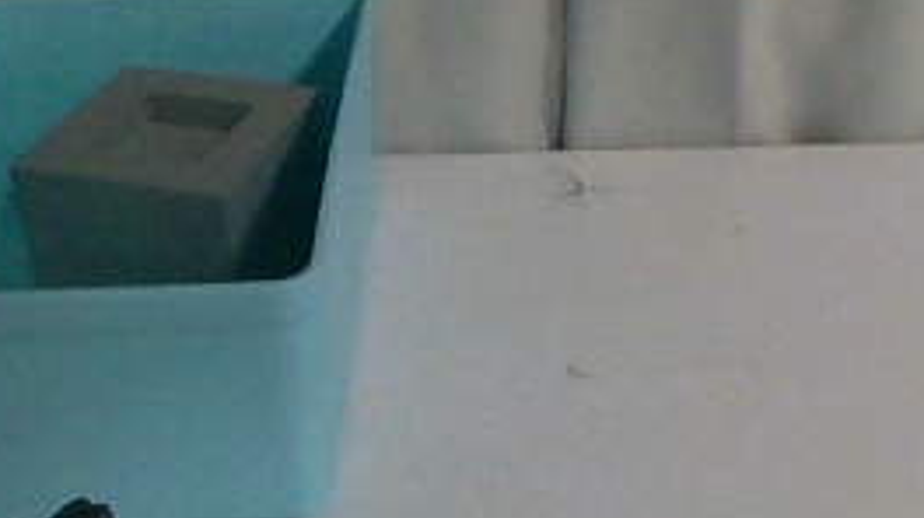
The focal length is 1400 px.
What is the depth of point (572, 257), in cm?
61.4
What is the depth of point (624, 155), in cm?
69.1
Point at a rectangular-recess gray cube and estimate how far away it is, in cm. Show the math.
Location: (148, 183)
Opposite edges: (15, 178), (278, 178)
Apparent size = 278 - 15 = 263 px
Actual size ≈ 9.7 cm
Distance = focal length · actual size / apparent size = 1400 · 9.7 / 263 = 51.6 cm
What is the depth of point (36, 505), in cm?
46.4
